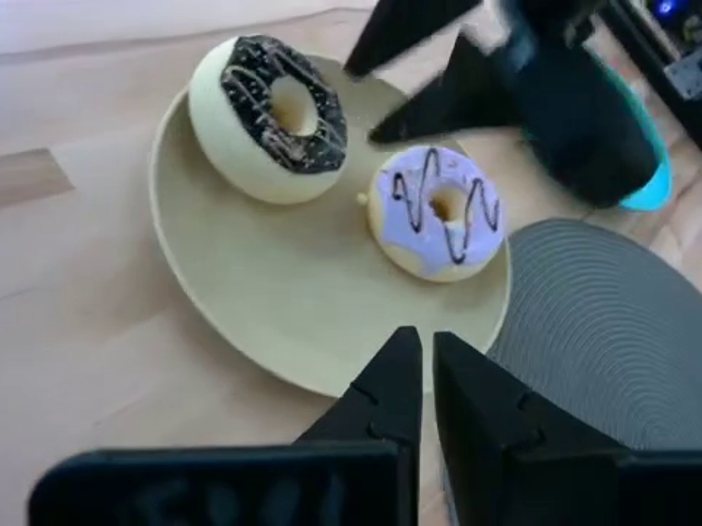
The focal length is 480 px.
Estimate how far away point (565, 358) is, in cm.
29.2
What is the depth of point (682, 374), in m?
0.34
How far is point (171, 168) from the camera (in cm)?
19.8
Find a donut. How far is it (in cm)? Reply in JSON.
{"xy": [265, 108], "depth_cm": 20.8}
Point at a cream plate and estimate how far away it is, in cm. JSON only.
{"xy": [291, 282], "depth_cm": 22.2}
